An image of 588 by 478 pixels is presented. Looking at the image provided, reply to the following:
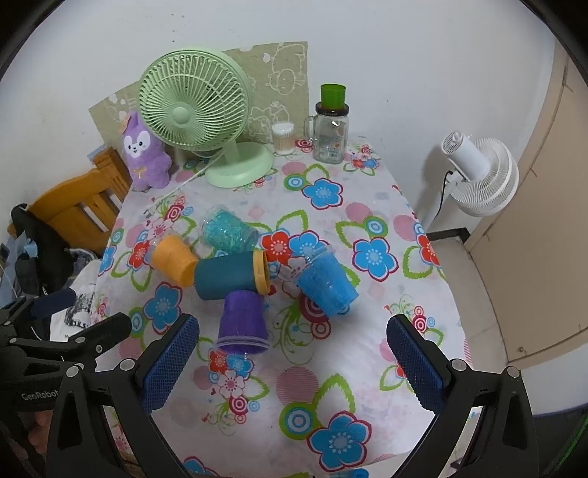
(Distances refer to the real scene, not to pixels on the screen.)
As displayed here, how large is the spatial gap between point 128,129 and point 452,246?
5.483ft

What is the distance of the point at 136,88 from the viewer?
0.350 m

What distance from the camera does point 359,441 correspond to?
0.701 feet

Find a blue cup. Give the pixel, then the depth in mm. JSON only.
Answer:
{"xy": [325, 281], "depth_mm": 286}

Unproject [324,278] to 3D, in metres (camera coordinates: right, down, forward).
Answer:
(0.042, 0.034, 0.287)

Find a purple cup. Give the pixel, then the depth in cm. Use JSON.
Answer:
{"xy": [242, 318], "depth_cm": 26.1}

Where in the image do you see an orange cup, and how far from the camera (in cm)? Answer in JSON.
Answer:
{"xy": [174, 259], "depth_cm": 32.1}

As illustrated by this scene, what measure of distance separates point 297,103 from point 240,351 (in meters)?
0.564

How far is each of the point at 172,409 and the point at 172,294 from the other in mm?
196

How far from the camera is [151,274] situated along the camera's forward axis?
37.5cm

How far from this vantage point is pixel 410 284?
0.333m

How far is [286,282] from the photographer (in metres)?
0.353

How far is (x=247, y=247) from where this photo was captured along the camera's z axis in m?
0.353

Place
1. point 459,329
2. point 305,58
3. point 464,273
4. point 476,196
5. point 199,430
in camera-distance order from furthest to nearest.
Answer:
point 464,273
point 476,196
point 305,58
point 459,329
point 199,430

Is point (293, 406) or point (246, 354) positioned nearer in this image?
point (293, 406)

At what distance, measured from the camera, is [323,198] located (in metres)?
0.444

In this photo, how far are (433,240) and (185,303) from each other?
1.392 m

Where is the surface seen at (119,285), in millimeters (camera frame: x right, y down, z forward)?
(-358, 71, 364)

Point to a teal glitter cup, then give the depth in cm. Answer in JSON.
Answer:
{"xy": [229, 233], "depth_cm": 34.5}

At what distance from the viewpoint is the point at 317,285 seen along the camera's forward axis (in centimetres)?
28.8

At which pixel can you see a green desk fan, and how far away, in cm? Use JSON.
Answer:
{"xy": [192, 112], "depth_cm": 28.2}
